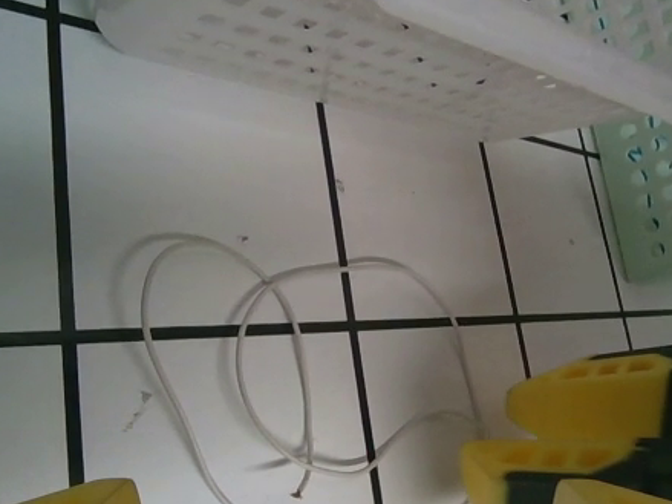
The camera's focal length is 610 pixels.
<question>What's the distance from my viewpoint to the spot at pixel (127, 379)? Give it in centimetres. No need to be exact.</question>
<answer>around 17 centimetres</answer>
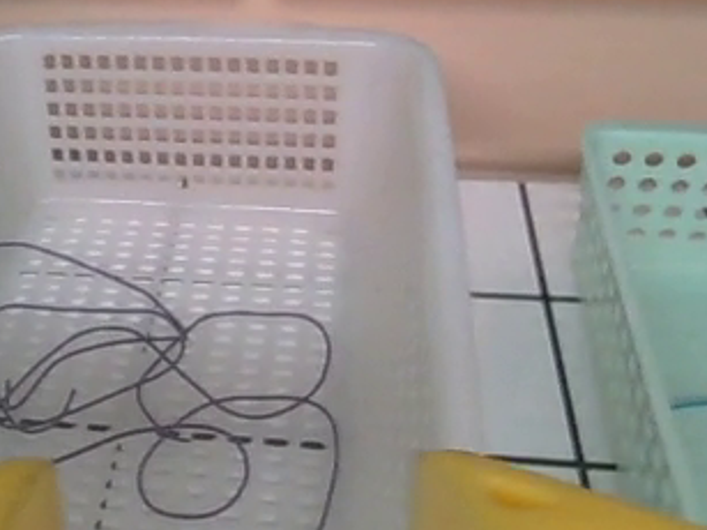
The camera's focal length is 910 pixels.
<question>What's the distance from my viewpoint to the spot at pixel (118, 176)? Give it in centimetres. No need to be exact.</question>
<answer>around 52 centimetres</answer>
